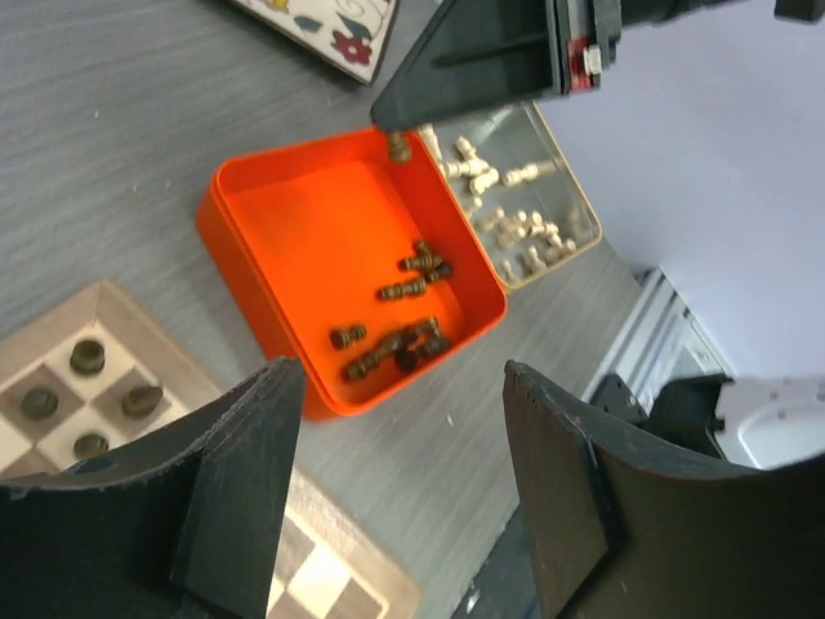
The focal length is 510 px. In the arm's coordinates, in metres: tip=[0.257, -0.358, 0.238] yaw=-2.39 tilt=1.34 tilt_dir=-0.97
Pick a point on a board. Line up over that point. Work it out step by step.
Board: at (333, 574)
Going straight down, the gripper lands at: (225, 461)
Gap right in the image ≈ 0.069 m
Gap up in the image ≈ -0.066 m
Image right, in the arm's axes = (cos(yaw), sin(yaw)) = (cos(-2.39), sin(-2.39)) = (-0.731, -0.683)
Image up, in the arm's axes = (-sin(yaw), cos(yaw)) = (0.683, -0.731)
Move = gap right × image right + gap up × image up = 0.069 × (-0.731, -0.683) + (-0.066) × (0.683, -0.731) = (-0.096, 0.001) m
Target = tip + move = (0.257, -0.358) + (-0.096, 0.001) = (0.161, -0.357) m
Length of the move = √((-0.096)² + 0.001²) = 0.096 m
Lined up before the move (within 0.02 m)? 0.096 ≥ 0.02, so no
